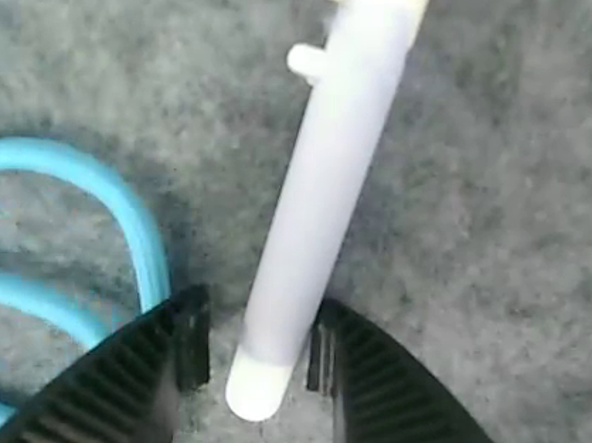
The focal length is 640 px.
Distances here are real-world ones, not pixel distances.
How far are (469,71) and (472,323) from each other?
5.0cm

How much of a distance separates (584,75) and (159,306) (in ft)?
0.287

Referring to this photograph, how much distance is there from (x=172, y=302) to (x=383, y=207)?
0.044m

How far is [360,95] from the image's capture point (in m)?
0.103

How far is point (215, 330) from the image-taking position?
13.2cm

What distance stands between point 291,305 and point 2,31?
0.228 feet

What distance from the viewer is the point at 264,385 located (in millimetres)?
125

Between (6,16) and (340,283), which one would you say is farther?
(340,283)

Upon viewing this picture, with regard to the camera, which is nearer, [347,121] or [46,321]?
[347,121]

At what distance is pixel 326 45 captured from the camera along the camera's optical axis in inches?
4.38

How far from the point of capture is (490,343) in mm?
133

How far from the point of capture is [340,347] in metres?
0.112

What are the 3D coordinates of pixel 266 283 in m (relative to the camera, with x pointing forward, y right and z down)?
(0.117, -0.005, 0.011)

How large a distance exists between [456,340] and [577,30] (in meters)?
0.063

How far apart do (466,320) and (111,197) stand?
0.074m

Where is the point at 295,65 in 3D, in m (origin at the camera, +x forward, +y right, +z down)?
(0.105, 0.000, -0.026)

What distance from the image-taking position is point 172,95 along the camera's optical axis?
0.113 m

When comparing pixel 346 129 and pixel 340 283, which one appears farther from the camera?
pixel 340 283

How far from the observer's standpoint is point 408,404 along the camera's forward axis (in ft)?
0.326

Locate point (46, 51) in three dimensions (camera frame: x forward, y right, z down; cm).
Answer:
(10.9, -4.3, -3.0)

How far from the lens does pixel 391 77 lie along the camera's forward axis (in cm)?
10.3
